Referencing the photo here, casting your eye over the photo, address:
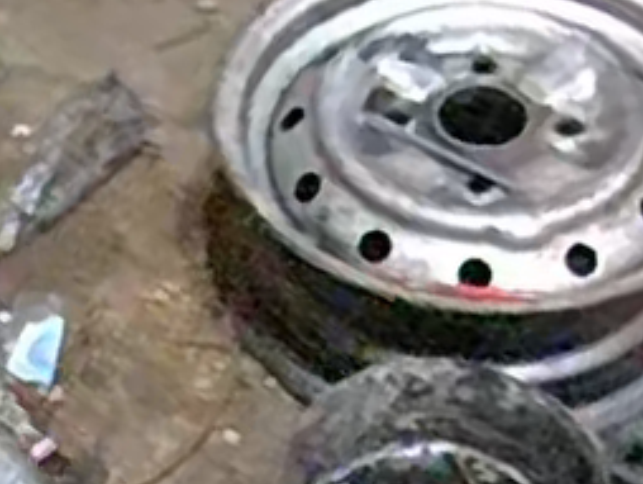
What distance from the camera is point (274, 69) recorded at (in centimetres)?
101.1

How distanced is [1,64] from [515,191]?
0.456 m

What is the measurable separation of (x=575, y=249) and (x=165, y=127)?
0.373 meters

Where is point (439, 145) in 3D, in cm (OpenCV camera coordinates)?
(7.6, -6.2, 95.1)

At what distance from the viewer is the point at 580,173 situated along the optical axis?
928 mm

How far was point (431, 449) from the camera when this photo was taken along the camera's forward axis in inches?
36.50

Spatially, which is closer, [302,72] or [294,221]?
[294,221]

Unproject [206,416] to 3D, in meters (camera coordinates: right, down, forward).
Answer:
(-0.076, 0.116, 0.961)

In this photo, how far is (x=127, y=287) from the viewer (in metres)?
1.032

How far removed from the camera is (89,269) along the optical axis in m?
1.039

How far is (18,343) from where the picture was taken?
992 mm

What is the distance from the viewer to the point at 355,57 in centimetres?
98.8

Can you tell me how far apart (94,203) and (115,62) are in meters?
0.164

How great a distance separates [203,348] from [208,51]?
32.8 centimetres

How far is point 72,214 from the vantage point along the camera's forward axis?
107.2cm

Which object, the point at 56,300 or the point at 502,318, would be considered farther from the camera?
the point at 56,300

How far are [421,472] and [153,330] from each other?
0.216 meters

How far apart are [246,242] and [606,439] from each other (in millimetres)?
262

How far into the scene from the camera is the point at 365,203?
2.981 feet

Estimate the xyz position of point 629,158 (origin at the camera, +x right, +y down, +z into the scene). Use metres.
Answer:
(0.195, -0.053, 0.945)
